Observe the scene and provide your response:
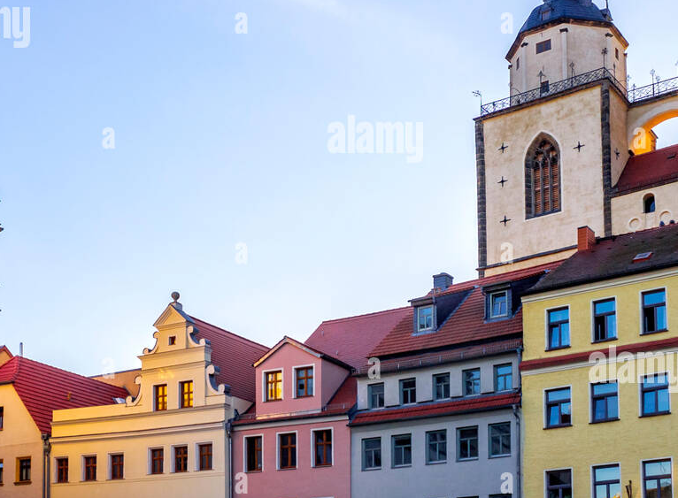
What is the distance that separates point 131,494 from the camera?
182 feet

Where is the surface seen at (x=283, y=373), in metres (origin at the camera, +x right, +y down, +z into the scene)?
(-2.16, 4.87, 54.66)

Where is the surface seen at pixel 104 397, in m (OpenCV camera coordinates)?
(-10.39, 6.57, 62.13)

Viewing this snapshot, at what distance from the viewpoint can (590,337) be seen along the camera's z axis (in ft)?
155

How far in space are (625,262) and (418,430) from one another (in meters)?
9.57

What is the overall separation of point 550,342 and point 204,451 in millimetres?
14926

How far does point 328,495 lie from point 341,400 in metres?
3.88

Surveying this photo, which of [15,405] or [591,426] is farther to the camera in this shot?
[15,405]

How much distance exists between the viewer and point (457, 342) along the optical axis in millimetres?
51450

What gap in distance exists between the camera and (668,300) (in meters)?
45.7

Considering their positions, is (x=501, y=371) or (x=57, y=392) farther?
(x=57, y=392)

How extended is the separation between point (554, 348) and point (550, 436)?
3.13 m

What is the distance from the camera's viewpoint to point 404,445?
50680mm

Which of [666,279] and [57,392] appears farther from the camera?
[57,392]

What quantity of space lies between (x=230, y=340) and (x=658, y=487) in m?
22.4

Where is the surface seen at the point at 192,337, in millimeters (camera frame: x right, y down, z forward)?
(-5838, 3521, 55789)

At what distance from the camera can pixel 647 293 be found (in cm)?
4638

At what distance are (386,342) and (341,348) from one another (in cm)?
576

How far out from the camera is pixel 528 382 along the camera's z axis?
158 ft

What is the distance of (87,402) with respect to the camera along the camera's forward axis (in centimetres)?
6074

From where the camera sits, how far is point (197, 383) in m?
55.5
